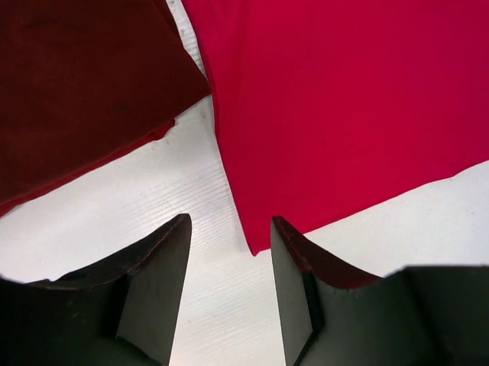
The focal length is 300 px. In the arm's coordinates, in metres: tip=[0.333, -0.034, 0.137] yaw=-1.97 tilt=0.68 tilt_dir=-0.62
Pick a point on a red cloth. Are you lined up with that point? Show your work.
Red cloth: at (352, 104)
Going straight down, the gripper lands at: (211, 177)
Error right in the picture: about 0.124 m
Error up in the picture: about 0.063 m
Picture right, in the arm's axes = (cos(yaw), sin(yaw)) = (cos(-1.97), sin(-1.97)) = (-0.389, -0.921)
Picture up, in the arm's axes = (-sin(yaw), cos(yaw)) = (0.921, -0.389)
Move = error right * picture right + error up * picture up = 0.124 * (-0.389, -0.921) + 0.063 * (0.921, -0.389) = (0.010, -0.139) m
New position = tip + move = (0.333, -0.034) + (0.010, -0.139) = (0.343, -0.173) m
Length of the move = sqrt(0.010^2 + (-0.139)^2) = 0.139 m
Lined up (within 0.02 m)? 0.139 >= 0.02, so no
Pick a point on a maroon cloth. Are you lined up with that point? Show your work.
Maroon cloth: at (99, 75)
Going straight down, the gripper lands at: (211, 177)
Error right in the picture: about -0.073 m
Error up in the picture: about 0.076 m
Picture right, in the arm's axes = (cos(yaw), sin(yaw)) = (cos(-1.97), sin(-1.97)) = (-0.389, -0.921)
Picture up, in the arm's axes = (-sin(yaw), cos(yaw)) = (0.921, -0.389)
Move = error right * picture right + error up * picture up = -0.073 * (-0.389, -0.921) + 0.076 * (0.921, -0.389) = (0.098, 0.038) m
New position = tip + move = (0.333, -0.034) + (0.098, 0.038) = (0.431, 0.004) m
Length of the move = sqrt(0.098^2 + 0.038^2) = 0.105 m
Lined up (within 0.02 m)? 0.105 >= 0.02, so no
